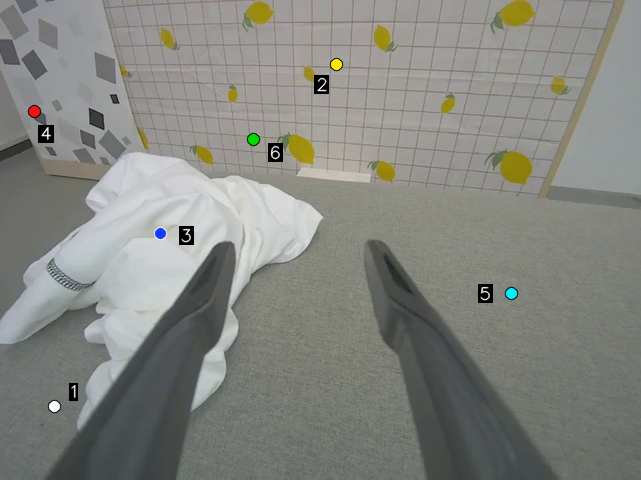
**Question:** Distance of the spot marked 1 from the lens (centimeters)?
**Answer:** around 21.5 cm

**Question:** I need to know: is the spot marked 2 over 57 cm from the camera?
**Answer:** yes

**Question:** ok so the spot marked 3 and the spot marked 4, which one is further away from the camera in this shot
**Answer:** the spot marked 4

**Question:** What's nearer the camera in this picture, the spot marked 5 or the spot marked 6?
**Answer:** the spot marked 5

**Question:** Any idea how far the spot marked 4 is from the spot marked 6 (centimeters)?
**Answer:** around 85.8 cm

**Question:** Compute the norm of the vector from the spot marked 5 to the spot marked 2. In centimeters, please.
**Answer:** around 74.5 cm

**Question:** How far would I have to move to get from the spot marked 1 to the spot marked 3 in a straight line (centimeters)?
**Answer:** around 14.7 cm

